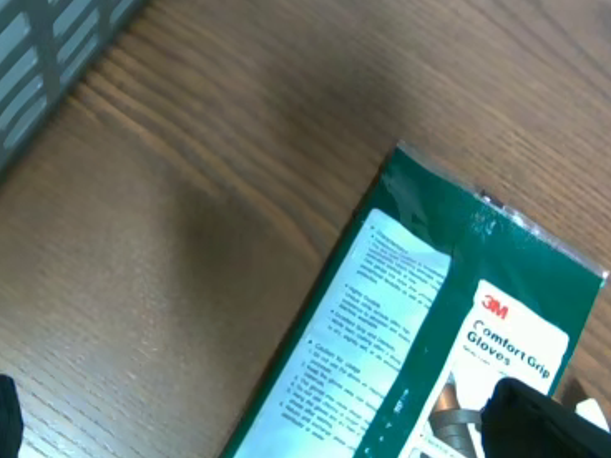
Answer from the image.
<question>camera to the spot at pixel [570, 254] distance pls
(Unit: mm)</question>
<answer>Close to 327 millimeters.</answer>
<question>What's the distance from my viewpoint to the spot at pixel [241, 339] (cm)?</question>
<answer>27.0 centimeters.</answer>
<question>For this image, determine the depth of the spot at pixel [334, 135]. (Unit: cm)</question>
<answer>The depth is 30.6 centimeters.</answer>
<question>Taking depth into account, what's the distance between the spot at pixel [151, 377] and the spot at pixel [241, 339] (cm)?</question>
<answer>Best guess: 4.7 centimeters.</answer>
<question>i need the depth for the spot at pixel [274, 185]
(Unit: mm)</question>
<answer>Roughly 291 millimeters.</answer>
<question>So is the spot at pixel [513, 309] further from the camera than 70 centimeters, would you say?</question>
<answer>no</answer>
